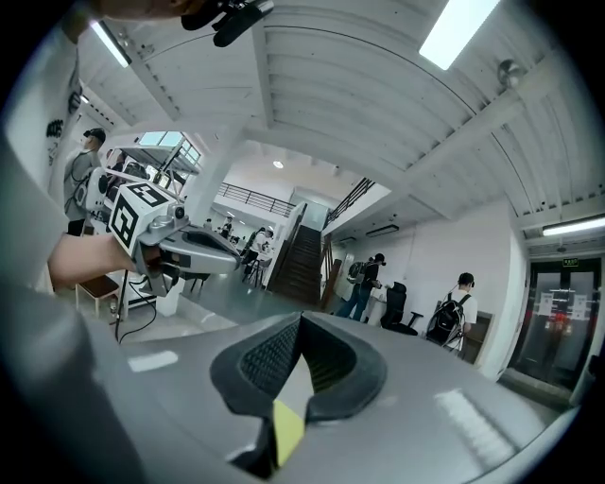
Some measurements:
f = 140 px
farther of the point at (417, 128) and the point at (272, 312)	the point at (272, 312)
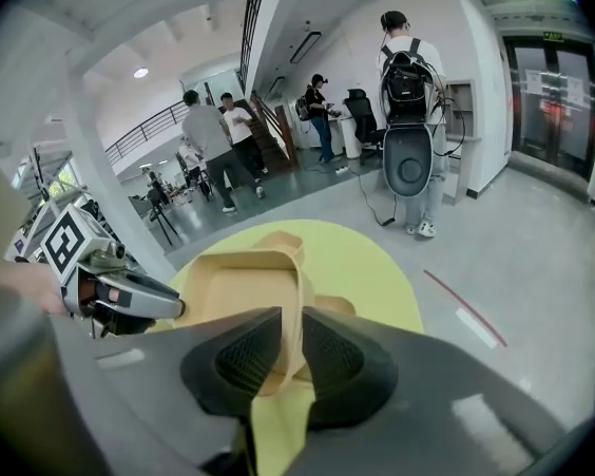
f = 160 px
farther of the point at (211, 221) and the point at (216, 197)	the point at (216, 197)
